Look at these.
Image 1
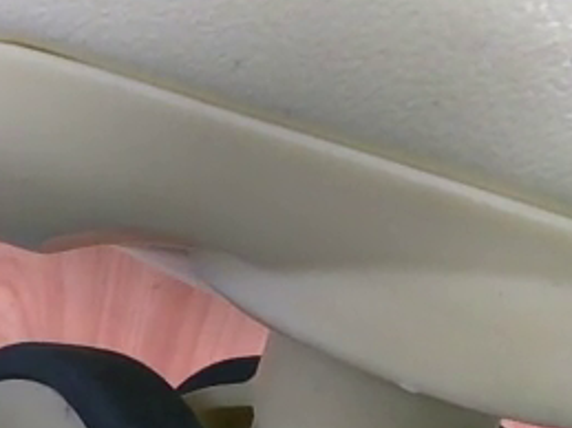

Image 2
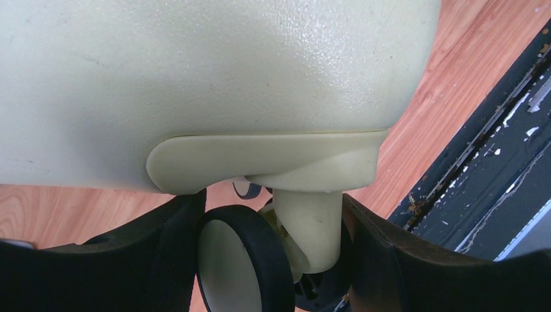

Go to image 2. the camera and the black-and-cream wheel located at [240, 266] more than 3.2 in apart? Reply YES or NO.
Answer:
YES.
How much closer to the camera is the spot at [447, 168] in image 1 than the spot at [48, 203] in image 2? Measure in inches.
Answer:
9.2
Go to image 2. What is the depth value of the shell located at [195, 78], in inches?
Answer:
3.5
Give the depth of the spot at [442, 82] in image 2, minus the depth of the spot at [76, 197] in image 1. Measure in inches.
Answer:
8.5
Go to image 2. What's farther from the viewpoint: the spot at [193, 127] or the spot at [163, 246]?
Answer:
spot at [193, 127]
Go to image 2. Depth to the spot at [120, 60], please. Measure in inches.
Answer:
3.5
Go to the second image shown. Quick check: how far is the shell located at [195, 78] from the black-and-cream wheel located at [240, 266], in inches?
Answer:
2.8
